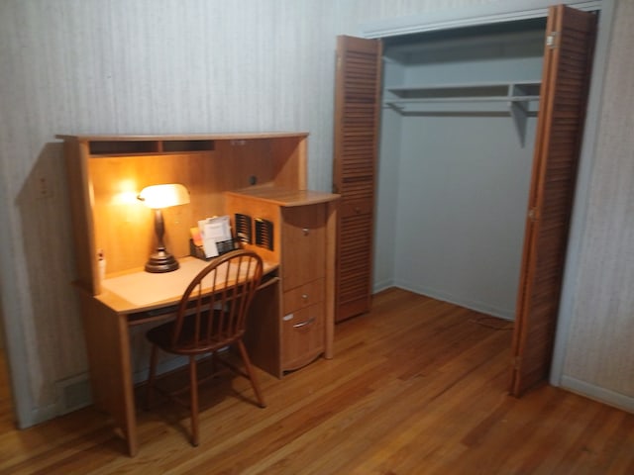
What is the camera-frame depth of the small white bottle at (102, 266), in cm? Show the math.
Edges: (100, 249), (103, 279)
Physical size across the view ≈ 14.9 cm
Size in the image = √((103 − 100)² + (279 − 249)²) = 30 px
Focal length ≈ 490 px
Depth = focal length × physical size / size in the image = 490 × 14.9 / 30 = 243.4 cm
